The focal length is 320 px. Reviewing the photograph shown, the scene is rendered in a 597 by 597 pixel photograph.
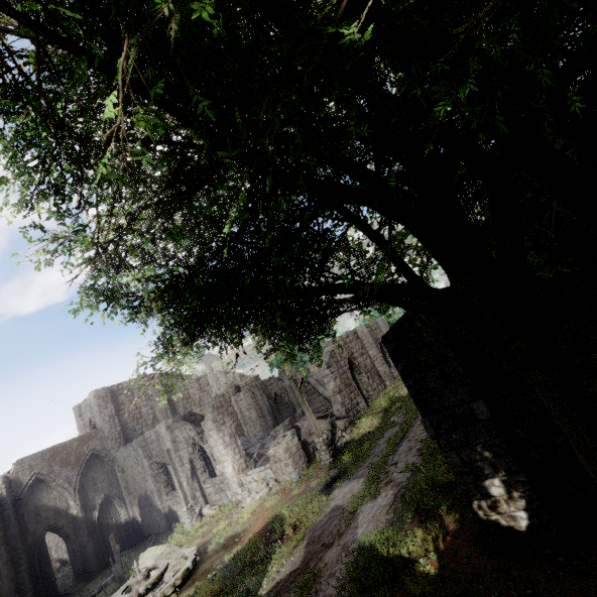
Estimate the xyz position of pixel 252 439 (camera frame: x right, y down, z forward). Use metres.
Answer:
(-4.60, 14.12, 32.47)

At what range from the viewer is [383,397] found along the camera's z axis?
2376 centimetres

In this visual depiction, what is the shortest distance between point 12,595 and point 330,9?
32.2 metres

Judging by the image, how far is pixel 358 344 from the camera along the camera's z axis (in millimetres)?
28644

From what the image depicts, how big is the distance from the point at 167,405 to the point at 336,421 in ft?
68.9

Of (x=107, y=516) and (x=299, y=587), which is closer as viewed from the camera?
(x=299, y=587)

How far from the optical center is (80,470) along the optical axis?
2636cm

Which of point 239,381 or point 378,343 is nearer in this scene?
point 378,343

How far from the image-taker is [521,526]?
6278 mm

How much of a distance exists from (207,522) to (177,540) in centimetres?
164

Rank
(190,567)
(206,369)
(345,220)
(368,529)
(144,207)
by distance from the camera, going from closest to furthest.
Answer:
(144,207) < (345,220) < (368,529) < (190,567) < (206,369)

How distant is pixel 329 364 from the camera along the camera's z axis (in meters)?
24.0

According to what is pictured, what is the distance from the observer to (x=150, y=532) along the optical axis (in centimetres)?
2646

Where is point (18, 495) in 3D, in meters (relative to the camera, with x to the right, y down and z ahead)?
(-19.81, 13.99, 22.84)

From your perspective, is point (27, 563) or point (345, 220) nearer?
point (345, 220)

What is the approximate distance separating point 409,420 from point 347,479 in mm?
5158

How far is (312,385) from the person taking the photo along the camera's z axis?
108 feet

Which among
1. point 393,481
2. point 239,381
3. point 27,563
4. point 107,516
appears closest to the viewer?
point 393,481

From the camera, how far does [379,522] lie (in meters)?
9.15

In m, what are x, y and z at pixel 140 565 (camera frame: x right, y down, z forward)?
(-7.45, 12.62, 15.36)

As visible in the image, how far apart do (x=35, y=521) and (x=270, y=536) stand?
22.1 m

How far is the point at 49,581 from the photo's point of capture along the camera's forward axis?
22.1 m

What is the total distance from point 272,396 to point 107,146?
119 feet
